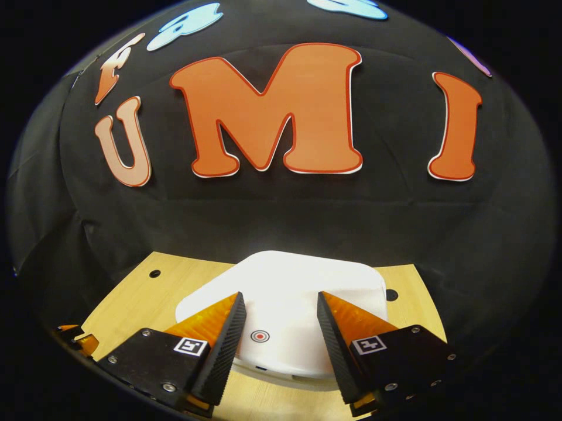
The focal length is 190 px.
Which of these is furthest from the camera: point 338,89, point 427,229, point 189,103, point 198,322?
point 427,229

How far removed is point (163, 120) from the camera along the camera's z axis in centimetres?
30.4

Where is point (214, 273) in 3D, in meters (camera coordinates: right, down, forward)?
(-0.228, 0.246, 0.581)

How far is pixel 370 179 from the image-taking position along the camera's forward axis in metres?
0.333

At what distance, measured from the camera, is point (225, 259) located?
0.605m

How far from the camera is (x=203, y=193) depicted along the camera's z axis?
16.63 inches

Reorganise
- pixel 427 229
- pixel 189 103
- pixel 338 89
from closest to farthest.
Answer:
pixel 338 89
pixel 189 103
pixel 427 229

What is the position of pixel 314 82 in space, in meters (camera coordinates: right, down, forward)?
(0.055, -0.239, 0.234)

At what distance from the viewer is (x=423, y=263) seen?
0.460 metres

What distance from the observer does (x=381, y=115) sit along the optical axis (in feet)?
0.821

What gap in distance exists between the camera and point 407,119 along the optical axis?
240 millimetres

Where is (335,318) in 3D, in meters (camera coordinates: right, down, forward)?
(0.035, 0.078, 0.098)

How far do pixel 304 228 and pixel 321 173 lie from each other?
164 millimetres

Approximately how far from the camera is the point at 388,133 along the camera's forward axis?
26.9cm

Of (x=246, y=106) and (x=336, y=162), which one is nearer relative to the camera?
(x=246, y=106)

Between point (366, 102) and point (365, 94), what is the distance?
0.016m

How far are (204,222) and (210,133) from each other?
28.3 centimetres

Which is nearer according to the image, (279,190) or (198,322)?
(198,322)

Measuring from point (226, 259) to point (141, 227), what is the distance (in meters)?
0.382

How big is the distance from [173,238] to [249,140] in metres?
0.493

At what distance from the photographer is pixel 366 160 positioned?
311 millimetres

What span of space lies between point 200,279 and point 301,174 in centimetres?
50.7

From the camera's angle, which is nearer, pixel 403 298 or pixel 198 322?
pixel 198 322
